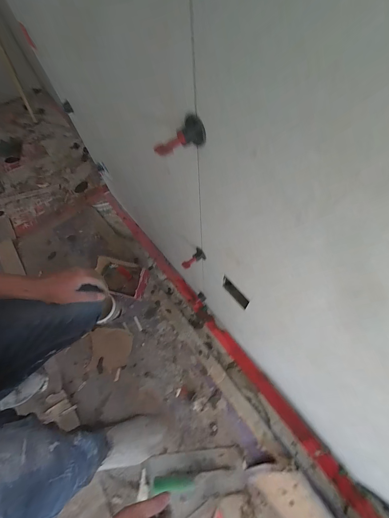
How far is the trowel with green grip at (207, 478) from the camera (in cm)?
56.4
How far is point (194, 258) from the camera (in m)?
0.444
